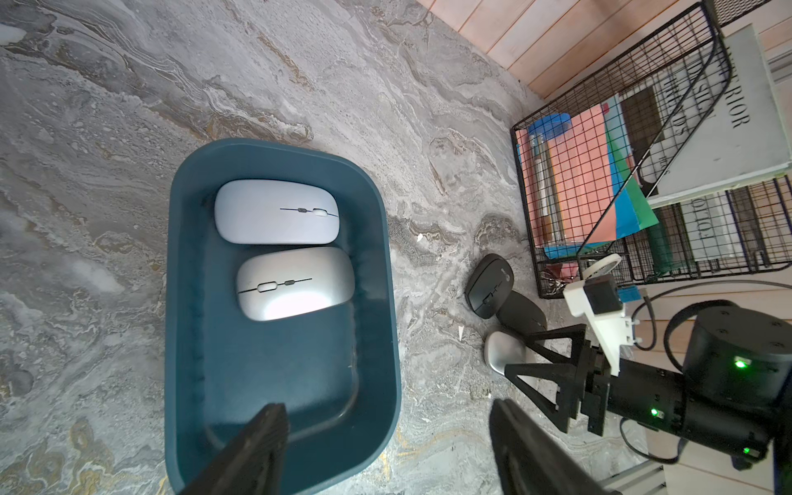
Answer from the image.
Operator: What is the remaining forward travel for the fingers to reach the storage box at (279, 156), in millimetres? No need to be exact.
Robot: About 183 mm along the axis.
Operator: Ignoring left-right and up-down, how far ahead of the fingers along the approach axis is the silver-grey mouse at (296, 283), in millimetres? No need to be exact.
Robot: Around 151 mm forward.
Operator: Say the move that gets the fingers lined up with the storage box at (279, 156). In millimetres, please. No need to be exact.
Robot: 93 mm left and 50 mm up should do it.
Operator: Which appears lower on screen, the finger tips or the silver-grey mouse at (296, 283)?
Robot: In the picture, the finger tips appear lower than the silver-grey mouse at (296, 283).
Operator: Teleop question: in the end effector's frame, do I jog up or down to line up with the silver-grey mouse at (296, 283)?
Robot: In the gripper frame, pointing straight at the silver-grey mouse at (296, 283) requires the gripper to move down.
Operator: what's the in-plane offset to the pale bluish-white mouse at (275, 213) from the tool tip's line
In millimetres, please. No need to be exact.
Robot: Go 103 mm left and 4 mm up.
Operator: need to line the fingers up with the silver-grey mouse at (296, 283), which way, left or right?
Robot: Left, that's it.
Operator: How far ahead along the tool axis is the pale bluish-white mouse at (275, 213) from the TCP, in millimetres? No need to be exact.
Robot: About 179 mm, forward only.
